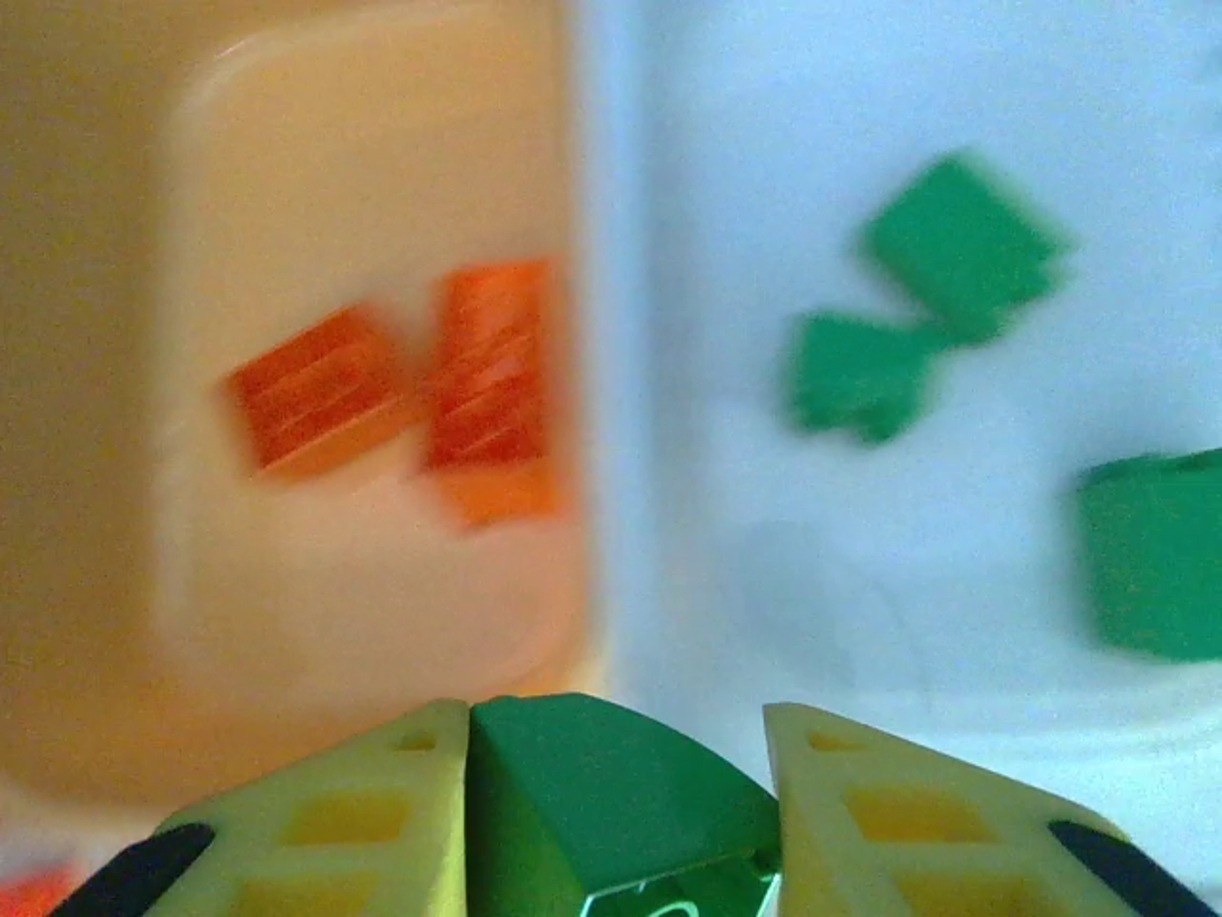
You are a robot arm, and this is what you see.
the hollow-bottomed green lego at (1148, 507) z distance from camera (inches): 6.0
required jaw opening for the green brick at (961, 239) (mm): 40
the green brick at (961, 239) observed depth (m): 0.181
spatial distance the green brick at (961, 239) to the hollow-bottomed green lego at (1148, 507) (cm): 7.4
